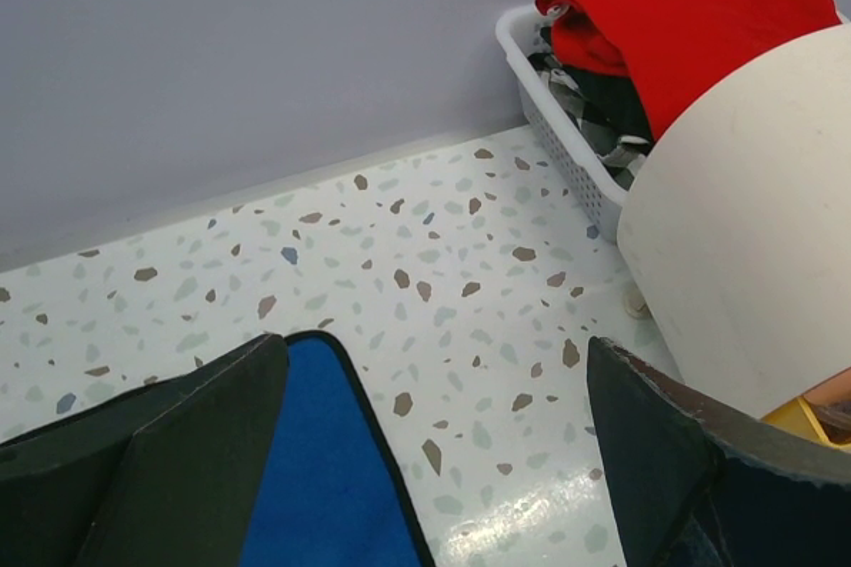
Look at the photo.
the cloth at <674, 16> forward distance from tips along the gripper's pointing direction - 364 millimeters
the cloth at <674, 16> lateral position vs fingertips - right: 181 millimeters
